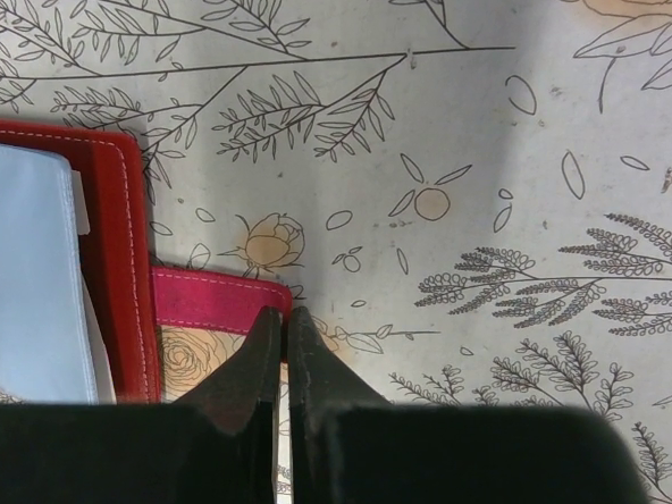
As for the point at (42, 40) and the point at (5, 351), the farther away is the point at (5, 351).
The distance from the camera to the point at (265, 418) is 6.8 cm.
From the viewpoint of this photo, the point at (423, 318) is 15.0 cm away.
The point at (564, 110) sits 12.3 cm from the camera.
The point at (312, 83) has a depth from the camera of 12.6 cm.
From where the picture was taken, the point at (630, 90) is about 12.0 cm away.
Measured point to point, the point at (42, 40) and the point at (5, 351) are 10.5 cm apart.
